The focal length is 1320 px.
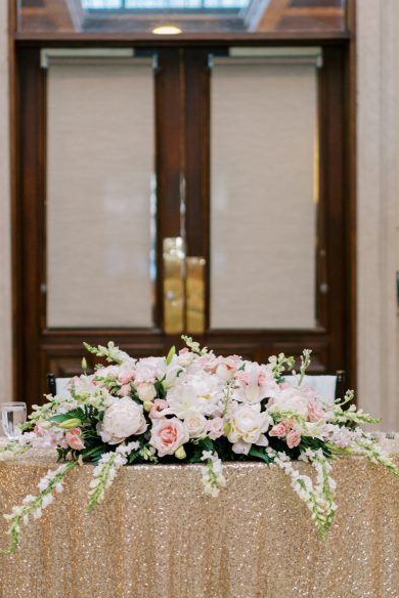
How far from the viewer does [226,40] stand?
294 inches

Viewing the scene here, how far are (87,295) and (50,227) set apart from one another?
441 millimetres

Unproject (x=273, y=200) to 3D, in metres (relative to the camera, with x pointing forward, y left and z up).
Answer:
(7.66, -0.43, 0.57)

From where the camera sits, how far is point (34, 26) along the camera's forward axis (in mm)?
7425

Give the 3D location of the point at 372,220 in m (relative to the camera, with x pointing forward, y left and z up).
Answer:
(7.37, -0.97, 0.44)

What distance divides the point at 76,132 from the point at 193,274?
106 centimetres

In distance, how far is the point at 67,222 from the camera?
762cm

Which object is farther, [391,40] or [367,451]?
[391,40]

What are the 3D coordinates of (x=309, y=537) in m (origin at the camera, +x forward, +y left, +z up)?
(3.55, -0.30, -0.64)

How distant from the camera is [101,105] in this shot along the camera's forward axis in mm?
7610

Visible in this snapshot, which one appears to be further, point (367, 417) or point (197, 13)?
point (197, 13)

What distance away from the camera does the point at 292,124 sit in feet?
25.1

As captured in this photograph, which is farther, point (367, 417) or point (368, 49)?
point (368, 49)

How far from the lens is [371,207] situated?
7373mm

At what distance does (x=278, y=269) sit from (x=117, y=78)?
4.71 ft

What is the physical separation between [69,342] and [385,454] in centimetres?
421

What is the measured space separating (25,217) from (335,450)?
428cm

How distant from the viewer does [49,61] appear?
24.8 ft

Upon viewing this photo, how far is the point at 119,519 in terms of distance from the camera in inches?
137

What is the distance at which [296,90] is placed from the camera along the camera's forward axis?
25.1 ft

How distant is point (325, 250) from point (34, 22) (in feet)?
6.86
